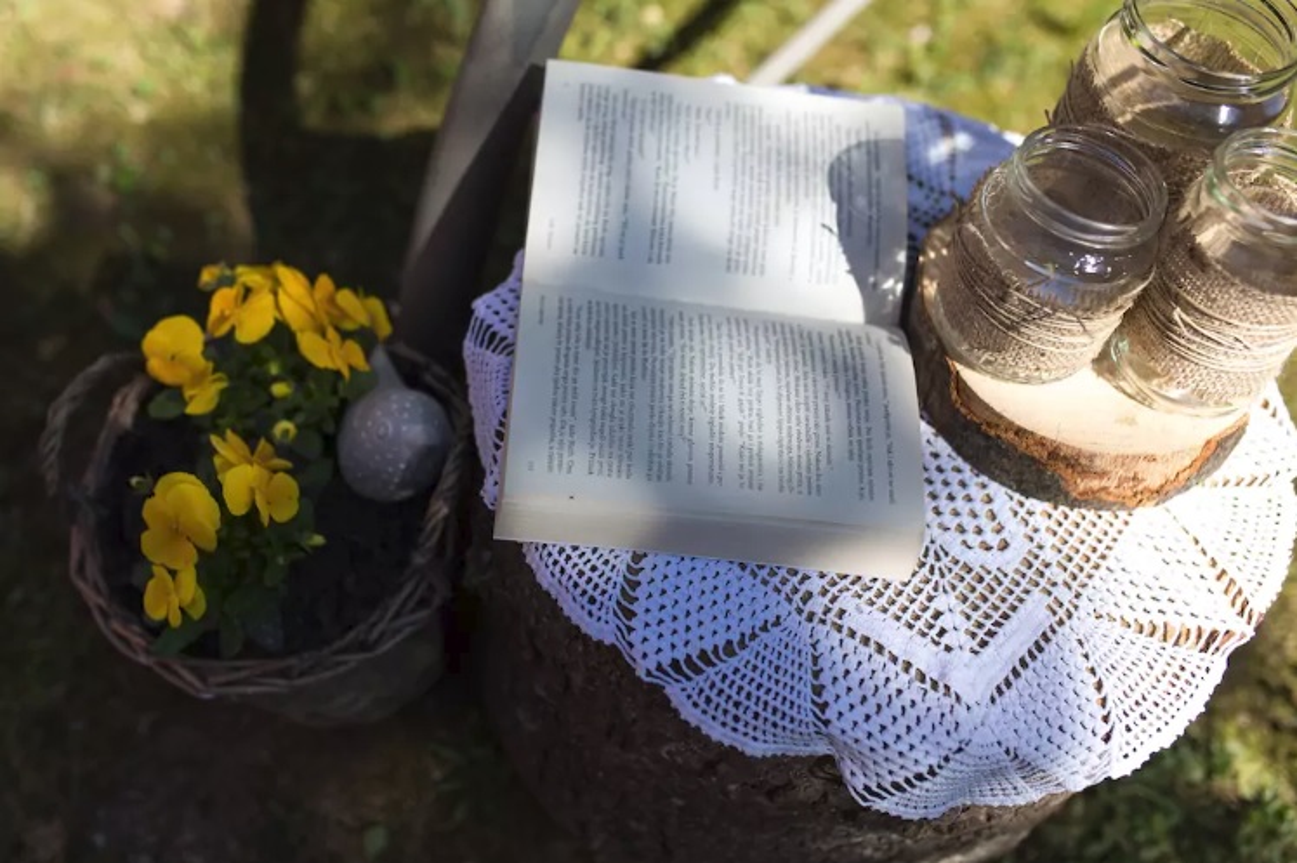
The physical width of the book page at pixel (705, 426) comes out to 0.115 m.
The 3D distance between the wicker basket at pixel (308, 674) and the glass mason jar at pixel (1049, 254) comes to 0.459 m.
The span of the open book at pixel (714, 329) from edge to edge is 0.238 m.
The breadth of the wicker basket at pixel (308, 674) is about 0.237 m.
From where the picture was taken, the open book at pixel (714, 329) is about 0.866 m away.
